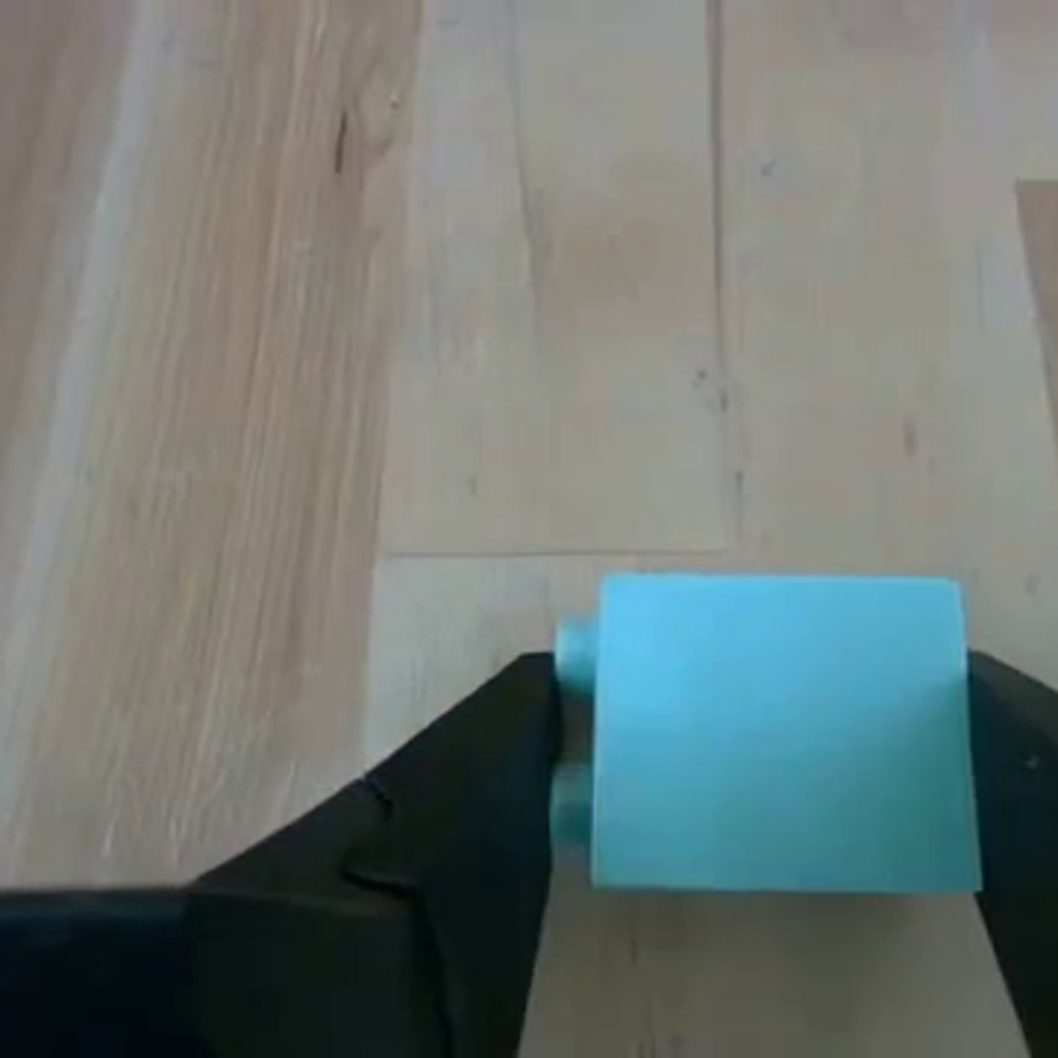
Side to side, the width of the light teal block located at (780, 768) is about 3.7 centimeters.
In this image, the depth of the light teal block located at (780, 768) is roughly 9.5 centimeters.
